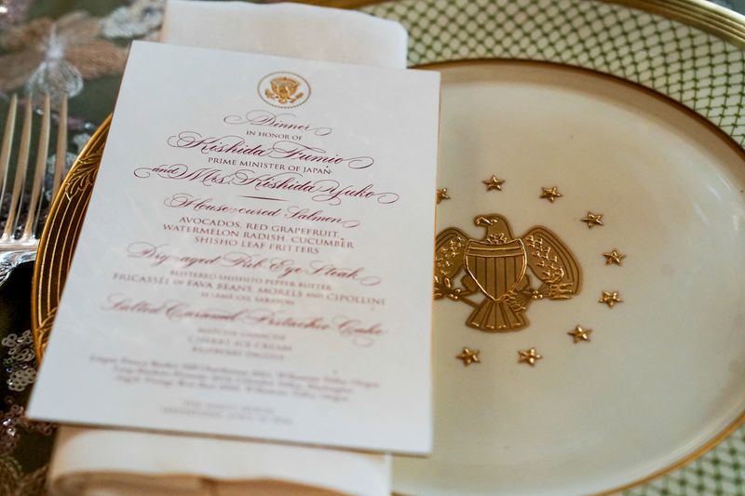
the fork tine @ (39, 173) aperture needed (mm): 4
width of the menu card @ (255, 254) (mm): 127
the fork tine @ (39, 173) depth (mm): 353
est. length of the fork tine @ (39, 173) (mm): 57
